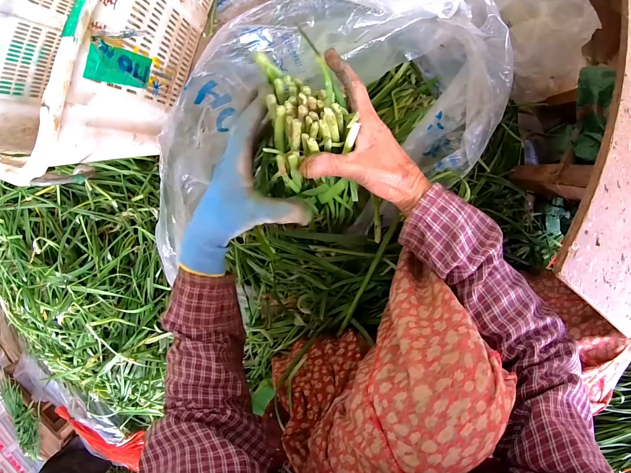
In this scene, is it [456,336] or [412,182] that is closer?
[456,336]

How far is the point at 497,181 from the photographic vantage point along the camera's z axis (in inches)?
19.26

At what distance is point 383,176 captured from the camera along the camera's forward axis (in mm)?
272

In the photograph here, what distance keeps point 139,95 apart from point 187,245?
12.01 inches

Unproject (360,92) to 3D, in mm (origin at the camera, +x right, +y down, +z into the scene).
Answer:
(42, -134, 266)

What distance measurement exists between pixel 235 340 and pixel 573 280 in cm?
35.3

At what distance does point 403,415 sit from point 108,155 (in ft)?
1.685

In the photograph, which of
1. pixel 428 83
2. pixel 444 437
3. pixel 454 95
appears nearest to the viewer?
pixel 444 437

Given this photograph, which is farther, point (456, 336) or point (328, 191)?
point (328, 191)

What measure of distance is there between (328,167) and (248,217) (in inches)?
3.32

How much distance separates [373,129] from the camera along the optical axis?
0.270 metres

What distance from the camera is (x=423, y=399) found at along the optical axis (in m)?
0.171

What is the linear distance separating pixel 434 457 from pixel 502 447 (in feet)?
0.429

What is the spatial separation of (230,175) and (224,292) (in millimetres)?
126

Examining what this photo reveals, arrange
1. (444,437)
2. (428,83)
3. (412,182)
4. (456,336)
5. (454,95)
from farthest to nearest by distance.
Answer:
(428,83) > (454,95) > (412,182) > (456,336) > (444,437)

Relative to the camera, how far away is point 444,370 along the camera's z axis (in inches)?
7.10

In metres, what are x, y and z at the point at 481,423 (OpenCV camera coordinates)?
(0.104, 0.119, 0.149)

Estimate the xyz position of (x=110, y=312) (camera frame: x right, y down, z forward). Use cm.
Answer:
(-37.3, 14.1, 46.5)

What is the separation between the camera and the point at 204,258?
0.301 m

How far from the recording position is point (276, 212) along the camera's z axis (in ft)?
0.868

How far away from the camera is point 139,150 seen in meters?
0.472

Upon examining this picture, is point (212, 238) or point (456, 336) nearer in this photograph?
point (456, 336)

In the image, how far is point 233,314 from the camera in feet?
1.113
